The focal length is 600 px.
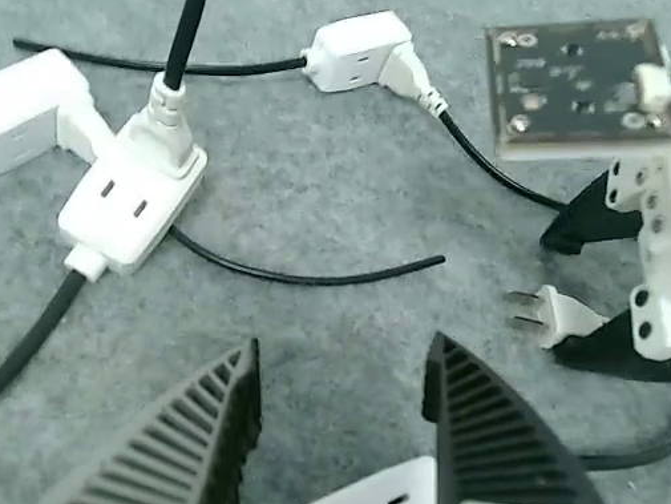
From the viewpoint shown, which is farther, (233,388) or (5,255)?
(5,255)

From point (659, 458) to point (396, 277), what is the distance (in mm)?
112

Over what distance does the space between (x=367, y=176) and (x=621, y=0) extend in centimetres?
32.7

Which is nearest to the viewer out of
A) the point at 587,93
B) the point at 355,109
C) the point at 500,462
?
the point at 500,462

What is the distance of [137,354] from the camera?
0.188m

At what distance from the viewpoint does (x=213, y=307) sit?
8.08 inches

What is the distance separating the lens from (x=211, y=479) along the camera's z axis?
8.7 cm

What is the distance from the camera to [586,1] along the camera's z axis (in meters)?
0.449

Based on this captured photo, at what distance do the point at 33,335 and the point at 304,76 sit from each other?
0.601ft

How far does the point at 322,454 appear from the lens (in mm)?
184

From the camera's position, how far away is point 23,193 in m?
0.214

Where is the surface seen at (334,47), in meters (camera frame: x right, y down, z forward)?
(-0.001, -0.095, 0.278)

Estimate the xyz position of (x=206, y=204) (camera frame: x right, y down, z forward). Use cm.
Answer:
(-5.1, -1.9, 23.3)

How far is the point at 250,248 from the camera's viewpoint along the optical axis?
0.742 ft

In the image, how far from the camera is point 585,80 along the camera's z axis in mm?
162

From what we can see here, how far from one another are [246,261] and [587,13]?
13.79 inches

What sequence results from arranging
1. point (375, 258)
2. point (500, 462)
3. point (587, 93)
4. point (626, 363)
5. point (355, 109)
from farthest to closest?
1. point (355, 109)
2. point (375, 258)
3. point (626, 363)
4. point (587, 93)
5. point (500, 462)

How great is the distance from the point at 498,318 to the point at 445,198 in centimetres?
6.4

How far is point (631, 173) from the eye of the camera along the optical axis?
0.664 feet

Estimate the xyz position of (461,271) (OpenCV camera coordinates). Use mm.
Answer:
(52, 8, 247)

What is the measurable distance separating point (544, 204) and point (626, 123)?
0.436 ft

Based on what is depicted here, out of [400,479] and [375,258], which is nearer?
[400,479]
